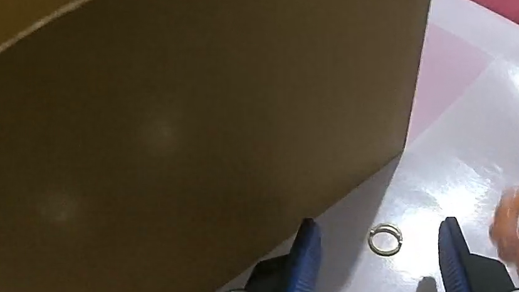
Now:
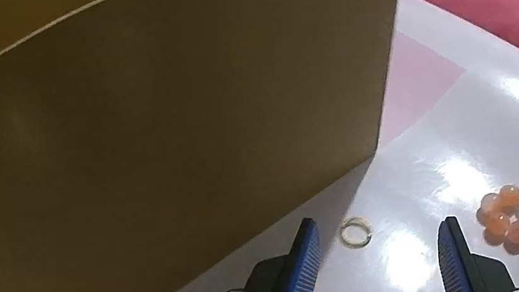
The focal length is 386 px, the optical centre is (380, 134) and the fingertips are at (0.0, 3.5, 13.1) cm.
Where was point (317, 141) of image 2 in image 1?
[342, 138]
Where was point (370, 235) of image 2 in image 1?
[401, 242]
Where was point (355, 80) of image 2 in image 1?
[387, 73]
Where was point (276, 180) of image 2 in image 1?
[298, 180]
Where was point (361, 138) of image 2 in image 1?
[389, 135]
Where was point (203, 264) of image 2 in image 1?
[222, 273]
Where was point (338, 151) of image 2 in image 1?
[364, 149]
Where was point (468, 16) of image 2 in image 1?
[490, 5]
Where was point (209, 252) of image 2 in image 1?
[228, 262]
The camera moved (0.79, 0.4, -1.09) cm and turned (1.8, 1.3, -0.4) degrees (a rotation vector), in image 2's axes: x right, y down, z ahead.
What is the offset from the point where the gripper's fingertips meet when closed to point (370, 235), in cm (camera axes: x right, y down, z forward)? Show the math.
Same point in image 1: (401, 242)
Lens distortion: small
Without the rotation = (401, 242) rotated by (-1.8, -1.3, 0.4) degrees = (392, 255)
Shift in x = 392 − 370 = 22 px
Pixels from centre = 392 − 380 = 12 px
Depth = (focal length × move right − pixels from centre × move ahead) ÷ shift = (386 × 0.79 − 12 × (-1.09)) ÷ 22 = (304.94 − (-13.08)) ÷ 22 = 318.02 ÷ 22 = 14.5 cm
Right of the camera = (x − centre x) × depth ÷ focal length = (370 − 380) × 14.5 ÷ 386 = -0.4 cm
Down from the camera = (y − centre y) × depth ÷ focal length = (235 − 134) × 14.5 ÷ 386 = 3.8 cm
Offset = (right, down, depth) − fingertips = (-0.4, 3.8, 14.5) − (0.0, 3.5, 13.1) = (-0.4, 0.3, 1.4) cm
Between the fingers? maybe
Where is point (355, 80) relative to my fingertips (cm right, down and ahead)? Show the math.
Same point in image 1: (387, 73)
Lens distortion: small
Without the rotation = (387, 73) rotated by (-1.8, -1.3, 0.4) degrees = (379, 85)
Shift in x = 379 − 355 = 24 px
Pixels from centre = 379 − 380 = -1 px
Depth = (focal length × move right − pixels from centre × move ahead) ÷ shift = (386 × 0.79 − (-1) × (-1.09)) ÷ 24 = (304.94 − 1.09) ÷ 24 = 303.85 ÷ 24 = 12.7 cm
Right of the camera = (x − centre x) × depth ÷ focal length = (355 − 380) × 12.7 ÷ 386 = -0.8 cm
Down from the camera = (y − centre y) × depth ÷ focal length = (80 − 134) × 12.7 ÷ 386 = -1.8 cm
Offset = (right, down, depth) − fingertips = (-0.8, -1.8, 12.7) − (0.0, 3.5, 13.1) = (-0.8, -5.3, -0.4) cm
Between the fingers? no
